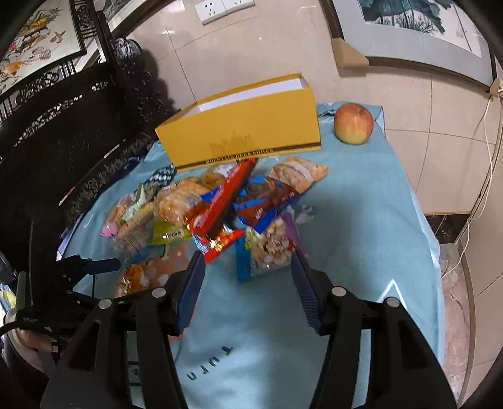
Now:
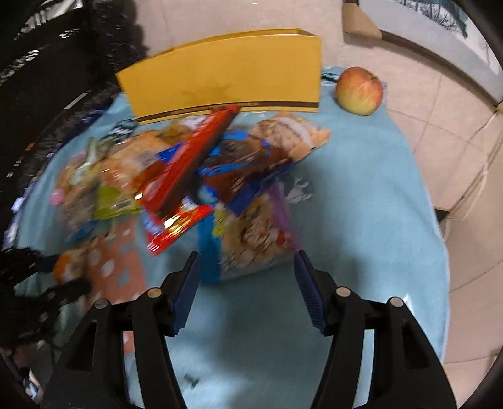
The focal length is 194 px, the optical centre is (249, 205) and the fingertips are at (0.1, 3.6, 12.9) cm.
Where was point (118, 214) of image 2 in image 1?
[171, 241]
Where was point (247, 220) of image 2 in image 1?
[267, 237]
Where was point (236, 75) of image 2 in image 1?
[252, 127]
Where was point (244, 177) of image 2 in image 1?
[263, 208]
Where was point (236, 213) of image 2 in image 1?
[260, 233]
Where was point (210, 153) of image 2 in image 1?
[239, 193]
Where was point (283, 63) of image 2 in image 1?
[287, 114]
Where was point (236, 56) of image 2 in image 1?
[250, 113]
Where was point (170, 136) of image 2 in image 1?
[208, 182]
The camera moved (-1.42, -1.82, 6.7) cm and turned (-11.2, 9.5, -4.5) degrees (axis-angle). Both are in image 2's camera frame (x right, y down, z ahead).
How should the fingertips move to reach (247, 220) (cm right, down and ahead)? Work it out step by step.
Match in image 1: (267, 237)
Lens distortion: small
Corrected for the turn = (267, 237) rotated by (11.2, -9.5, 4.5) degrees = (234, 199)
Parallax in y = 199 - 220 = -21 px
Pixels from centre = 199 - 205 = -6 px
Depth = (focal length × move down - pixels from centre × move ahead) / parallax = (194 × (-1.82) - (-6) × 6.7) / (-21) = (-353.08 - (-40.2)) / (-21) = -312.88 / (-21) = 14.9 cm
Right of the camera = (x - centre x) × depth / focal length = (247 - 249) × 14.9 / 194 = -0.2 cm
Down from the camera = (y - centre y) × depth / focal length = (220 - 205) × 14.9 / 194 = 1.2 cm
From the fingertips = (right, down, depth) - fingertips = (-0.2, 1.2, 14.9) - (0.1, 3.6, 12.9) = (-0.3, -2.4, 2.0) cm
Is that point where the fingertips would close? no
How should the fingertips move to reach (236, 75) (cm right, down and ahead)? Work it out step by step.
Match in image 1: (252, 127)
Lens distortion: too large to triangulate
Depth by eye ≈ 22.5 cm
Right of the camera ≈ -1.8 cm
Down from the camera ≈ -18.0 cm
From the fingertips = (right, down, depth) - fingertips = (-1.8, -18.0, 22.5) - (0.1, 3.6, 12.9) = (-1.9, -21.6, 9.6) cm
Is that point where the fingertips would close? no
